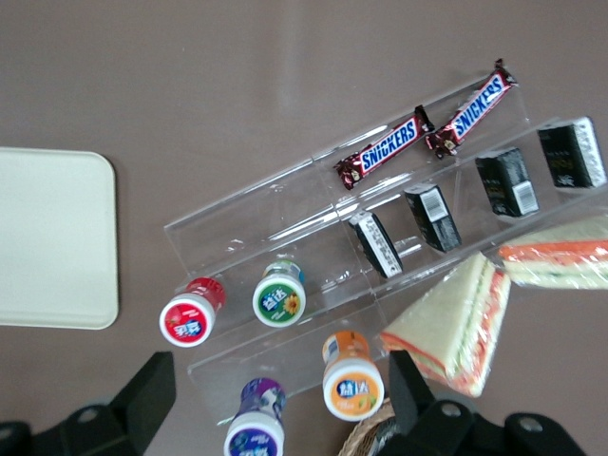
So is the surface at (227, 111) further from the camera than 70cm, would you say?

no

So is the gum near (275, 399) further from the camera than 100cm, would you say?

no

So is the surface at (534, 172) further from the camera than 40cm, would you say?

yes

